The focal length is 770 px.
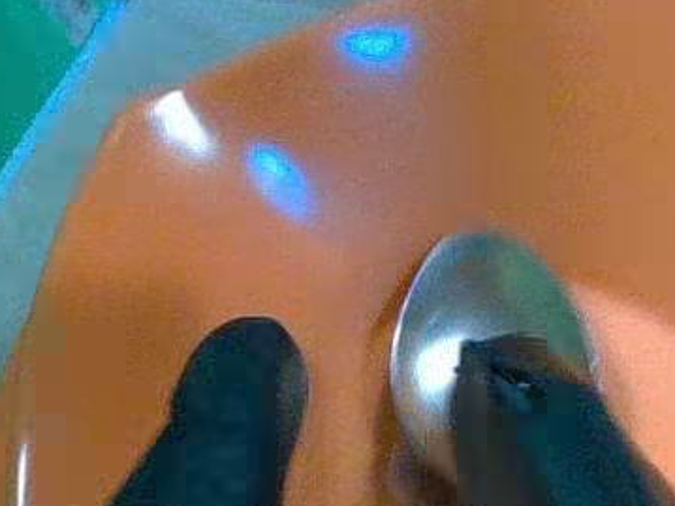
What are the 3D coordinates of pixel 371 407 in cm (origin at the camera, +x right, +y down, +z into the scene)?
(0.8, 3.8, 18.8)

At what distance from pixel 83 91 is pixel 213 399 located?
0.880 ft

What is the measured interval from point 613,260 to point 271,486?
142mm

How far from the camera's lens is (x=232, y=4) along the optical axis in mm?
317

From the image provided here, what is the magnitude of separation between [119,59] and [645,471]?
0.961 ft

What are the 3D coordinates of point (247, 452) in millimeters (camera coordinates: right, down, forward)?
(-8, 18, 68)

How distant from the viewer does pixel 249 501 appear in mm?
64

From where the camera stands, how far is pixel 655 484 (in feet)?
0.22

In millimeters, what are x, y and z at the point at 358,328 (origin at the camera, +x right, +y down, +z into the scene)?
(5, 19, 195)

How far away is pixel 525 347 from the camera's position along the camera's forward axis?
3.62 inches

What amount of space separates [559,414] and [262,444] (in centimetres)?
2.9

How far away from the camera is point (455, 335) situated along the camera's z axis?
176 millimetres

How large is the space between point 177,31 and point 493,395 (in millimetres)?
271

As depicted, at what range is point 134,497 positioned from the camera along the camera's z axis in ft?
0.21

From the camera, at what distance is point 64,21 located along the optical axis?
0.993 ft

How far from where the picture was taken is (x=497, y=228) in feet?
0.64

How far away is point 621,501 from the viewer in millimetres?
65

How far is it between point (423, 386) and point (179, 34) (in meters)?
0.20
